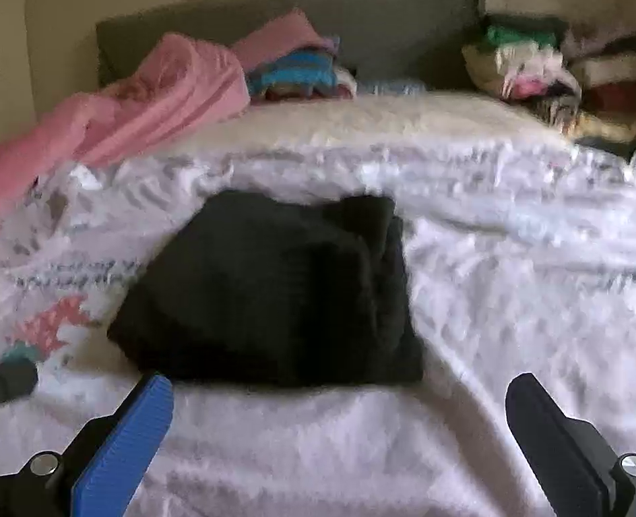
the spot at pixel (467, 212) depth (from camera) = 0.47 m
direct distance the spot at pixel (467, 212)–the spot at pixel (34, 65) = 3.03 m
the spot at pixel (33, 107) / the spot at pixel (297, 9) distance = 1.98 m
